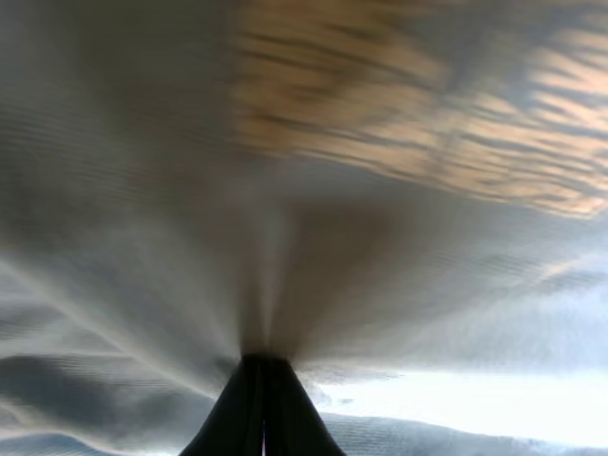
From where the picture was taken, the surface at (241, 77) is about 61 mm away.
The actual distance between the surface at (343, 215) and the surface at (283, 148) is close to 18 mm.
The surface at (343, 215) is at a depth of 78 mm.
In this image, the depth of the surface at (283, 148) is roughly 69 mm.
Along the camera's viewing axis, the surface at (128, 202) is 74 mm out.
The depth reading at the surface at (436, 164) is 73 mm.
